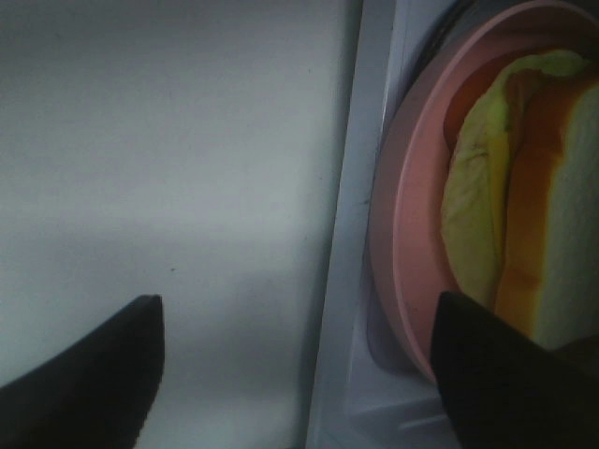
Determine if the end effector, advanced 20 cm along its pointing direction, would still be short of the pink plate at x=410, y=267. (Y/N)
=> N
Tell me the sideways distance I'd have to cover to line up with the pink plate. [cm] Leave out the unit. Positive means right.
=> 5.7
